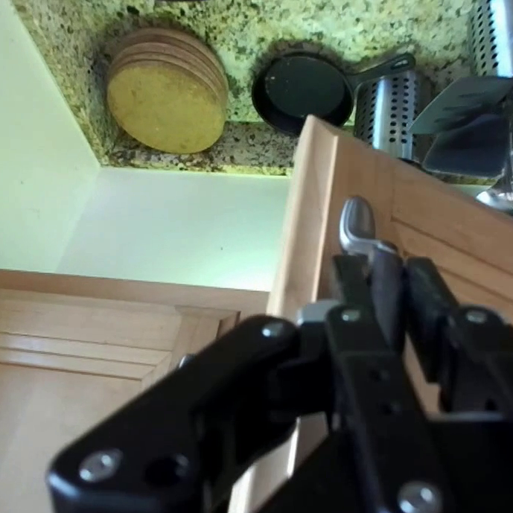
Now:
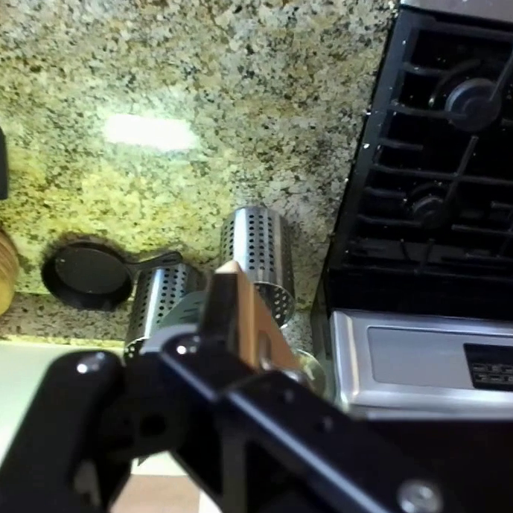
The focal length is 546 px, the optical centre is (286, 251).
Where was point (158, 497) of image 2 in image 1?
hidden
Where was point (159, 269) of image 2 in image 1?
[385, 80]
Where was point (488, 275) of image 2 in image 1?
out of view
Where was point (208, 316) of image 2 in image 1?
on the gripper
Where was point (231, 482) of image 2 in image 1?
on the gripper
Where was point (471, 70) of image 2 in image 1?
out of view
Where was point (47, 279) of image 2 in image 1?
[257, 102]
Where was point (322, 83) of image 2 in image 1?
out of view
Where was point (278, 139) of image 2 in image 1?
out of view
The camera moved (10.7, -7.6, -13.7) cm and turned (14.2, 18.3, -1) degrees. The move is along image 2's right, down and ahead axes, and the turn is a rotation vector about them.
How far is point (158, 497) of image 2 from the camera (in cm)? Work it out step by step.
Match in image 1: hidden, so can't triangulate
Depth by eye ~ 49.1 cm
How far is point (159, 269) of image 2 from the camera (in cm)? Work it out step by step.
Match in image 1: (385, 80)
Lens distortion: small
Without the rotation = (385, 80) rotated by (-14.2, -18.3, 1) degrees = (209, 222)
Shift in x = 209 - 159 = 50 px
Pixels from centre = 209 - 286 = -77 px
Depth = (focal length * move right - pixels from centre * move ahead) / shift = (546 * 10.7 - (-77) * (-13.7)) / 50 = (5842.2 - 1054.9) / 50 = 4787.3 / 50 = 95.7 cm
